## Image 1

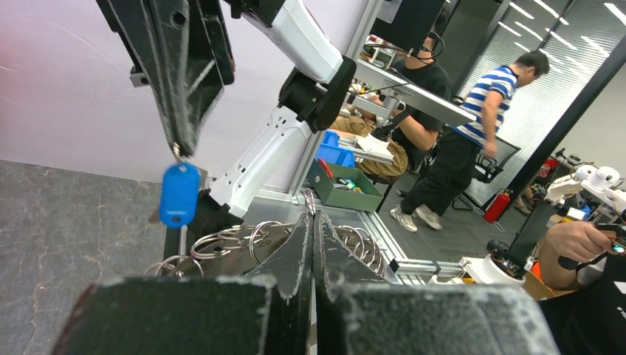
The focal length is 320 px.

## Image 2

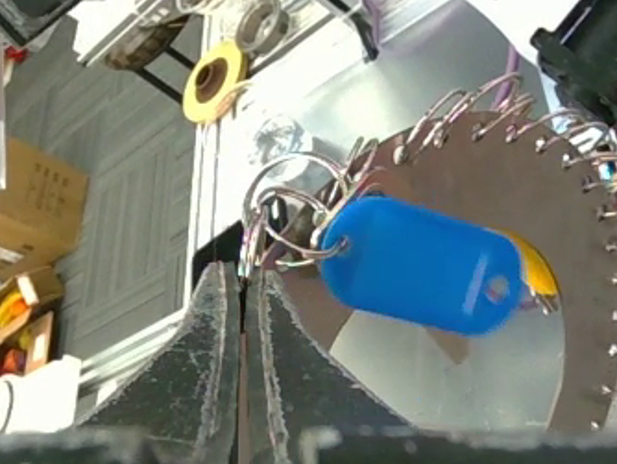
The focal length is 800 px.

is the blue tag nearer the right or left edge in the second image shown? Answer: right
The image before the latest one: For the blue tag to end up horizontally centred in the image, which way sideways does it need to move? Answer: right
